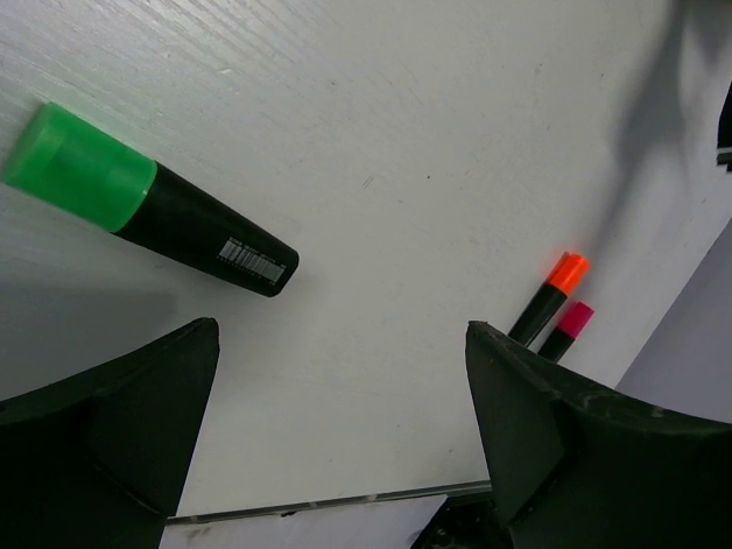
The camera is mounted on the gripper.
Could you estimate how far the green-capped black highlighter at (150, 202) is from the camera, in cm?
14.4 cm.
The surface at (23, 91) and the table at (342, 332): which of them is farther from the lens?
The table at (342, 332).
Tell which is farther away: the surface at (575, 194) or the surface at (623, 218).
The surface at (623, 218).
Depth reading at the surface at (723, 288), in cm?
67.8 cm.
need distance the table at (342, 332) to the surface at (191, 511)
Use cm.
12.7 cm.
